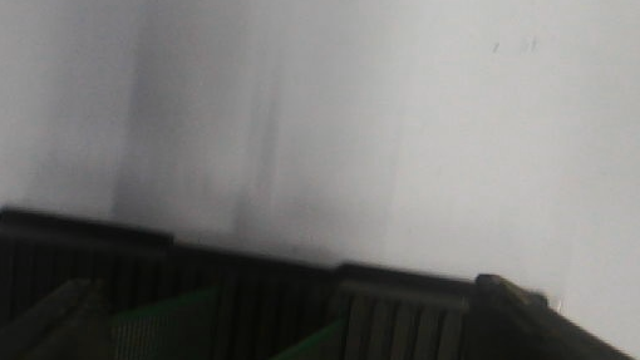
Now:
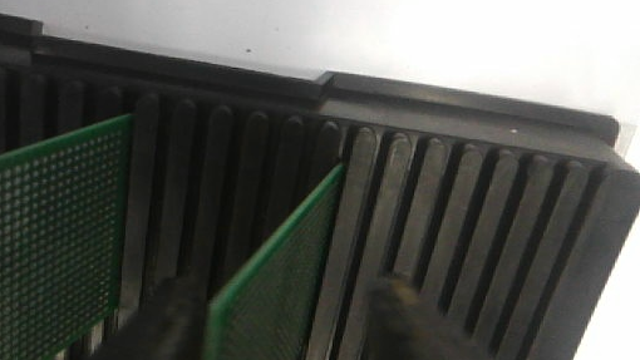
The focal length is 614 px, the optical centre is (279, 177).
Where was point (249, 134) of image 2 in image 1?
[288, 300]
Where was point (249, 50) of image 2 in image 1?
[294, 250]
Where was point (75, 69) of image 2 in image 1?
[191, 262]
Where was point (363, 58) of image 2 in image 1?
[366, 254]
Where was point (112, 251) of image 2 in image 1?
out of view
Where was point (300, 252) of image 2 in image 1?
out of view
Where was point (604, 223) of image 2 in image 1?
out of view
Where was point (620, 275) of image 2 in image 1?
out of view
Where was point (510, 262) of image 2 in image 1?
out of view
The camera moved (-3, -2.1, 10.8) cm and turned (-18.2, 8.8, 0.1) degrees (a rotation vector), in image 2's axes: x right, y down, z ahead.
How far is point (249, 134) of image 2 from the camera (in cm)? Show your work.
Match in image 1: (288, 300)
Lens distortion: small
With the camera's turn undone = (288, 300) rotated by (18.2, -8.8, -0.1) degrees = (193, 103)
Parallax in x = 193 - 249 = -56 px
Pixels from centre = 193 - 279 = -86 px
Depth = (focal length * move right - pixels from centre * move ahead) / parallax = (614 * (-3) - (-86) * 10.8) / (-56) = (-1842 - (-928.8)) / (-56) = -913.2 / (-56) = 16.3 cm
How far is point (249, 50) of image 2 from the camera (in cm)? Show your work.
Match in image 1: (294, 250)
Lens distortion: small
With the camera's turn undone = (294, 250) rotated by (18.2, -8.8, -0.1) degrees = (198, 52)
Parallax in x = 198 - 249 = -51 px
Pixels from centre = 198 - 279 = -81 px
Depth = (focal length * move right - pixels from centre * move ahead) / parallax = (614 * (-3) - (-81) * 10.8) / (-51) = (-1842 - (-874.8)) / (-51) = -967.2 / (-51) = 19.0 cm
